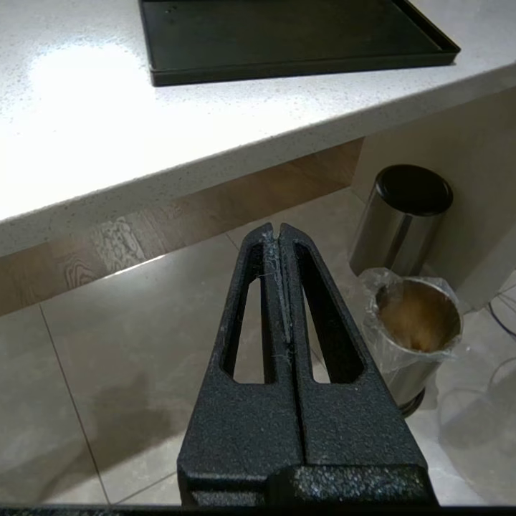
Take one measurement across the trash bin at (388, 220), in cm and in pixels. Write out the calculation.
Real size ≈ 18.3 cm
Opposite edges: (364, 211), (432, 237)
Size in the image = √((432 − 364)² + (237 − 211)²) = 73 px
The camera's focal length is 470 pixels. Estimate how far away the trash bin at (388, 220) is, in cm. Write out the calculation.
Depth = focal length × real size / size in the image = 470 × 18.3 / 73 = 117.8 cm
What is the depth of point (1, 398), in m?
1.099
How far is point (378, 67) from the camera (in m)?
0.496
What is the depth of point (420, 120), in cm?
125.9
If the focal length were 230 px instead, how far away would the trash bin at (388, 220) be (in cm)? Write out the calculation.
Depth = focal length × real size / size in the image = 230 × 18.3 / 73 = 57.7 cm
